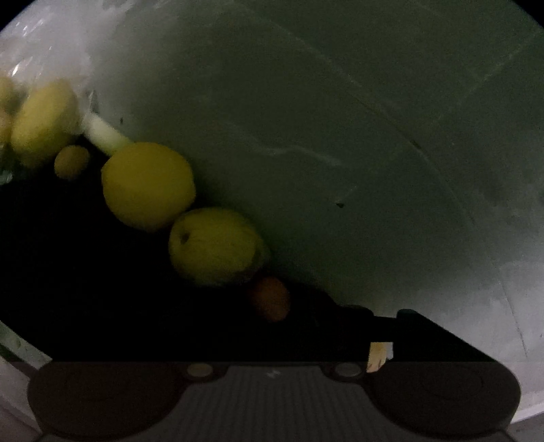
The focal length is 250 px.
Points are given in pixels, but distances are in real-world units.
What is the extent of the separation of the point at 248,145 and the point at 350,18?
0.09 metres

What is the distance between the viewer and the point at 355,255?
16.1cm

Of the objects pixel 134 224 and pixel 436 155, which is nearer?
pixel 436 155

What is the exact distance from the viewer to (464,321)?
16.6cm

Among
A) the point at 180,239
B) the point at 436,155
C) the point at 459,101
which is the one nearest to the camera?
the point at 459,101

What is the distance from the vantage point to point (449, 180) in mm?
107

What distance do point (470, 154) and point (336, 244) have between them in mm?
99

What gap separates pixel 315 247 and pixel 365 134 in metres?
0.08

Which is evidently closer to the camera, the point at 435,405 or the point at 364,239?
the point at 435,405

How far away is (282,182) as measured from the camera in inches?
5.63

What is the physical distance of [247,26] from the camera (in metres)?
0.09

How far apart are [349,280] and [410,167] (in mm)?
95

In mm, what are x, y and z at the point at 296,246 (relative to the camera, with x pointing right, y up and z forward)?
(12, -9, 173)

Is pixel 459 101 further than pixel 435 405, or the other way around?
pixel 459 101

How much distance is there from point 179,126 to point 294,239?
0.344 ft

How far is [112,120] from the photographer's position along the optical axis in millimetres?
147

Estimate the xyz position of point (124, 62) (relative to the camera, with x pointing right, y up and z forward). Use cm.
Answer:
(-9.8, 10.8, 11.3)

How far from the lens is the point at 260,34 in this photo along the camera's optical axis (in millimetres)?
91

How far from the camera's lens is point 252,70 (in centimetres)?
10.5

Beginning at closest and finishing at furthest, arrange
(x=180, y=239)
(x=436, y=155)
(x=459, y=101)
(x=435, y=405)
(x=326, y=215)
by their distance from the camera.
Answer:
(x=435, y=405) → (x=459, y=101) → (x=436, y=155) → (x=180, y=239) → (x=326, y=215)

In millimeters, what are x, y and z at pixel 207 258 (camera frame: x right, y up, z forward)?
(-35, -13, 125)

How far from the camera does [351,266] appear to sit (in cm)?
16.8

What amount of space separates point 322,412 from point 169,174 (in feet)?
0.43
